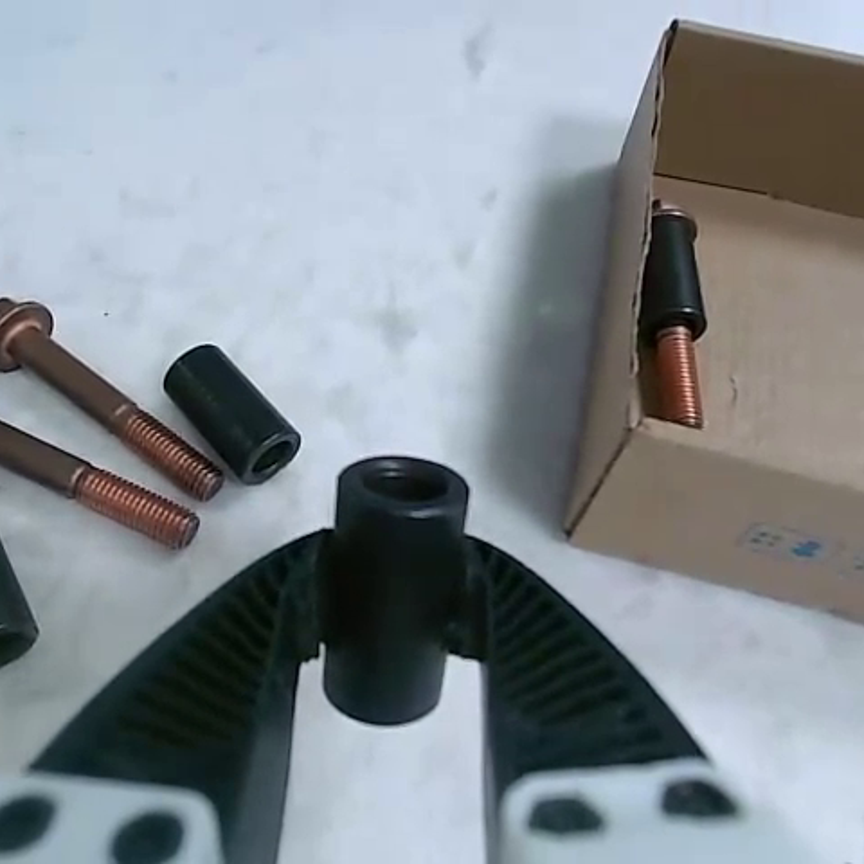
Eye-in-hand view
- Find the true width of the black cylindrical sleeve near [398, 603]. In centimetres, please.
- 2.0 centimeters
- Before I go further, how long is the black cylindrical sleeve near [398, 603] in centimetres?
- 4.1 centimeters
